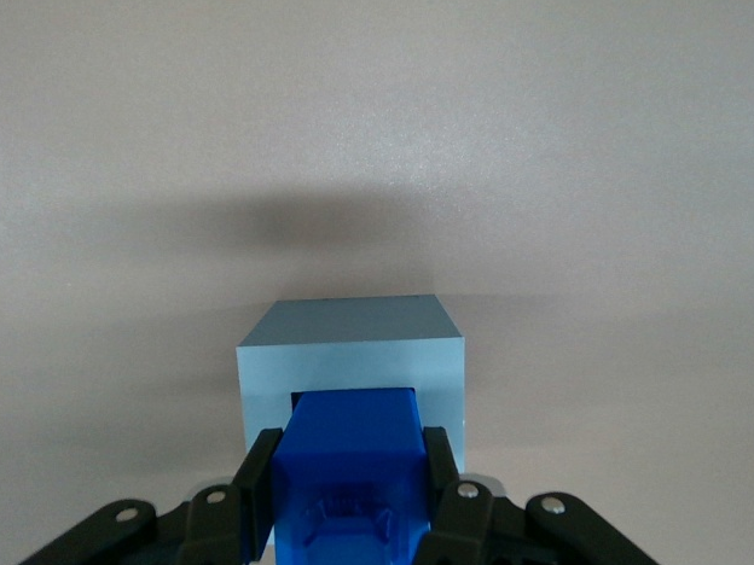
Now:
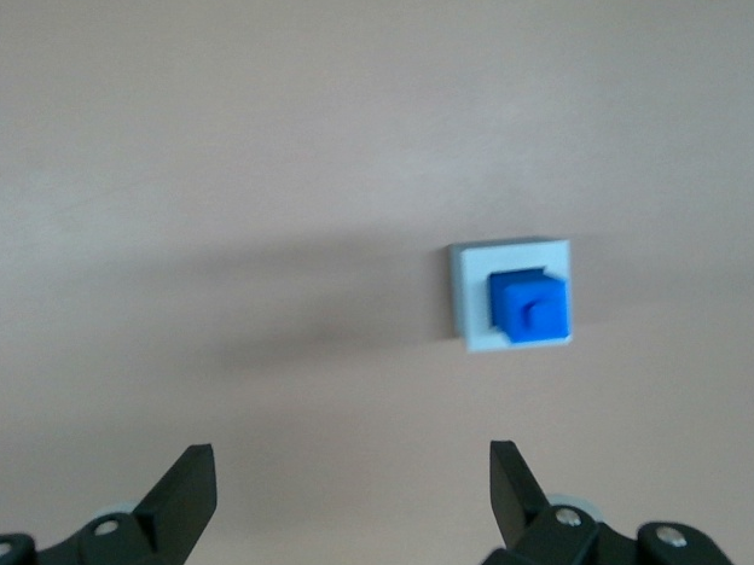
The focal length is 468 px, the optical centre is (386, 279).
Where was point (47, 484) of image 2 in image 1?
out of view
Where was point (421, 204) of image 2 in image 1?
[212, 229]
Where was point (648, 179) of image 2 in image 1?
[628, 202]
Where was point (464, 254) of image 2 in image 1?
[237, 350]
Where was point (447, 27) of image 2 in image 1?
out of view
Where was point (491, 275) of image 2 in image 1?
[291, 402]
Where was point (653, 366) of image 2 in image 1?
[615, 516]
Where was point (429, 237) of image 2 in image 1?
[229, 289]
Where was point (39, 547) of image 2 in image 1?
on the gripper
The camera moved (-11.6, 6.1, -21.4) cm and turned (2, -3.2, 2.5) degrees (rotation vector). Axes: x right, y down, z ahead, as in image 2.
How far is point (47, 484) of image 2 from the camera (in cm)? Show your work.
Match in image 1: out of view, so can't triangulate
Depth by eye ≈ 51.6 cm
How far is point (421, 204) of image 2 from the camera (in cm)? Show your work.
Match in image 1: (212, 229)
Lens distortion: small
With the camera's turn undone = (212, 229) rotated by (-2, 3.2, -2.5) degrees = (240, 253)
Shift in x = 240 - 421 = -181 px
Pixels from centre = 240 - 386 = -146 px
Depth = (focal length × move right - pixels from centre × move ahead) / shift = (468 × (-11.6) - (-146) × (-21.4)) / (-181) = (-5428.8 - 3124.4) / (-181) = -8553.2 / (-181) = 47.3 cm
